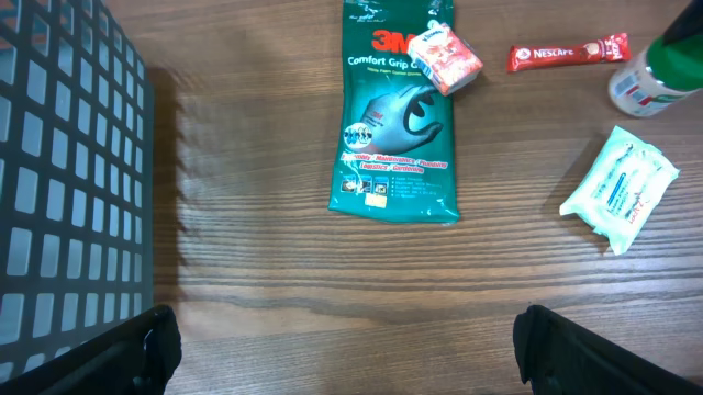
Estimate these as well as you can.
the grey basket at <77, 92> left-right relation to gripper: Left
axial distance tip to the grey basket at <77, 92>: 20.1 centimeters
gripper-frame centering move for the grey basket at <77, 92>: 20.6 centimeters to the left / 2.7 centimeters up
